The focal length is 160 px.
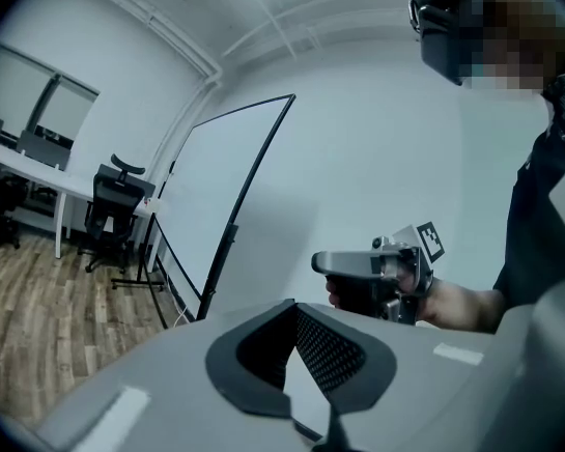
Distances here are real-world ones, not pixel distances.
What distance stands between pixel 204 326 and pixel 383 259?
7.12 inches

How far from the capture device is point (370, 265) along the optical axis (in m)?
0.15

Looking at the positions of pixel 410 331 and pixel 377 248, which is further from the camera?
pixel 377 248

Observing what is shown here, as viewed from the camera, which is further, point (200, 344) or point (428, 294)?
point (428, 294)

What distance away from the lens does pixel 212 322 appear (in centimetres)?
7.3

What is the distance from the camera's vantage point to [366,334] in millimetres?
59

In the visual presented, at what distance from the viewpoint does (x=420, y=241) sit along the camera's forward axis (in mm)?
156

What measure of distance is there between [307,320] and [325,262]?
0.09 m

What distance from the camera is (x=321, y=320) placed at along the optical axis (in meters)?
0.08

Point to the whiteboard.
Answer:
[221, 197]

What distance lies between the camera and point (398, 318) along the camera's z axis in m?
0.14

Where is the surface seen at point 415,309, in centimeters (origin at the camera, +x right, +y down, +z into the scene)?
(16.9, 10.9, 14.8)

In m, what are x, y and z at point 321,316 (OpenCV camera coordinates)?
(0.022, 0.052, 0.080)

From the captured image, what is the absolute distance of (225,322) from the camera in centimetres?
7.4

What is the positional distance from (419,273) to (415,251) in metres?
0.03

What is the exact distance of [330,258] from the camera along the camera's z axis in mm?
165

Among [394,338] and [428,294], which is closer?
[394,338]

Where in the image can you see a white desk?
[36,170]
